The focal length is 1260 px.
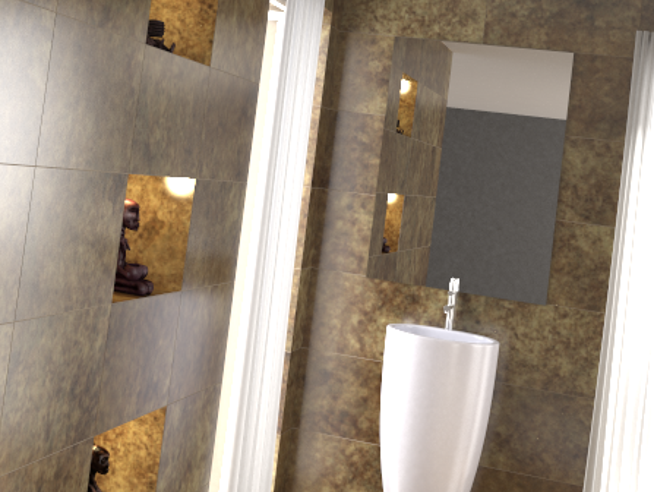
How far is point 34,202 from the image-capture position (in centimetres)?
288

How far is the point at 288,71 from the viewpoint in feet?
15.7

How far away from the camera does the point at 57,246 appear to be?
304 centimetres

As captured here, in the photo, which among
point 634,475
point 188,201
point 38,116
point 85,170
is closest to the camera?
point 38,116

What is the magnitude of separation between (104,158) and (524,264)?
8.92 ft

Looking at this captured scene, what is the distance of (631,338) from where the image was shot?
5.44 metres

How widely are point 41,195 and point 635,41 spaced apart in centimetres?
326

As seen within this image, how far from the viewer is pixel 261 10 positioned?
4.44 meters

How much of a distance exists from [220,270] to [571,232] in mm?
1793

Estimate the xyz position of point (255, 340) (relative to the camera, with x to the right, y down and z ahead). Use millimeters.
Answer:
(-269, 343, 4757)

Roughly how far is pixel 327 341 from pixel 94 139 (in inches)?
108

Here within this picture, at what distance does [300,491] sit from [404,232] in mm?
1237

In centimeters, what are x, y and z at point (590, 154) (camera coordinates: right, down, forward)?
(110, -40, 549)

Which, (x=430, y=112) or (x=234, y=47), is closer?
(x=234, y=47)

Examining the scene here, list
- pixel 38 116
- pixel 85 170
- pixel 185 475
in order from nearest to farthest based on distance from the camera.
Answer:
pixel 38 116, pixel 85 170, pixel 185 475

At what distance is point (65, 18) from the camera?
9.45 ft

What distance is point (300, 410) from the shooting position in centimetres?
579

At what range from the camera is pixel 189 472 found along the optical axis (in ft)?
14.3

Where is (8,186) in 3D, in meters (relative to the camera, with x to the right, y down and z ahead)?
(-0.70, -0.13, 2.73)

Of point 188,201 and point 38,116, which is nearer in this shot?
point 38,116

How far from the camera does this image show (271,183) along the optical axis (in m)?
4.71

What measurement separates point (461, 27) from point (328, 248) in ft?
3.75

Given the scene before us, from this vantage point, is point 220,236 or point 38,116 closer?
point 38,116
